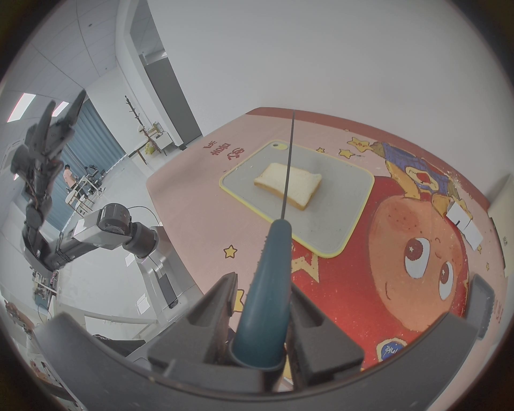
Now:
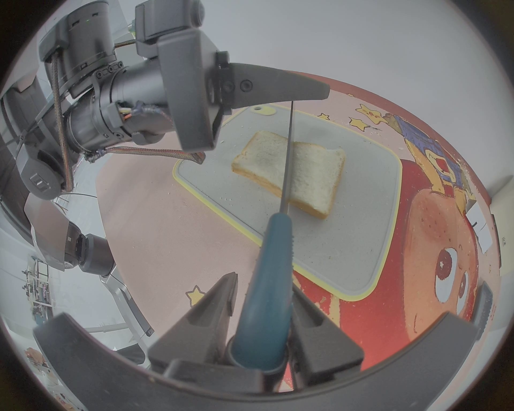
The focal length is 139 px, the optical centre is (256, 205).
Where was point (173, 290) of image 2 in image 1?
[214, 249]
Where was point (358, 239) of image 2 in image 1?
[330, 222]
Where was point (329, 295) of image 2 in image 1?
[310, 253]
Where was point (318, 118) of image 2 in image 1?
[315, 152]
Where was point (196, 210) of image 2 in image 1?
[234, 205]
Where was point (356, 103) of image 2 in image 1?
[349, 137]
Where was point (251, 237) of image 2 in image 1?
[266, 218]
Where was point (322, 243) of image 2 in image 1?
[306, 222]
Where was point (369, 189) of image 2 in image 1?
[342, 195]
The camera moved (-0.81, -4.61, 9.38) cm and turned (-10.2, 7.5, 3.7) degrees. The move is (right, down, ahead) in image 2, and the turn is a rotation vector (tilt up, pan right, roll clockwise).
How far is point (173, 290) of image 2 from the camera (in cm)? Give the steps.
Match in image 1: (214, 249)
Lens distortion: too large to triangulate
Depth ~ 10.7 cm
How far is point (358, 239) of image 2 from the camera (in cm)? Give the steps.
Match in image 1: (330, 222)
Lens distortion: too large to triangulate
Depth ~ 10.3 cm
